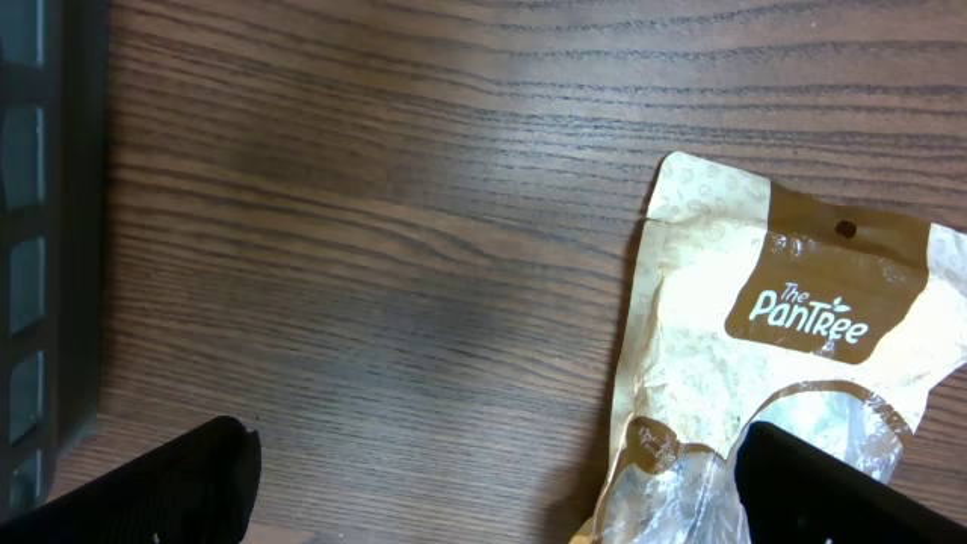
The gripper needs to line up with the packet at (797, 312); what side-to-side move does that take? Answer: Right: 0.124 metres.
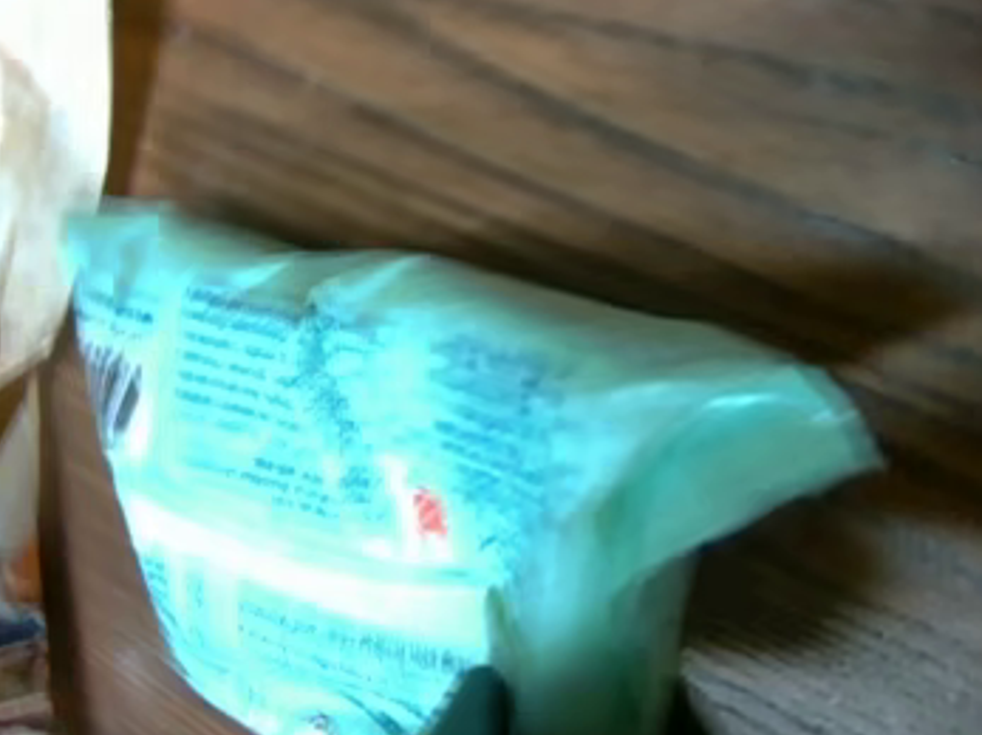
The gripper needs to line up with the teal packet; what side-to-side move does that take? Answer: Left: 0.019 metres.
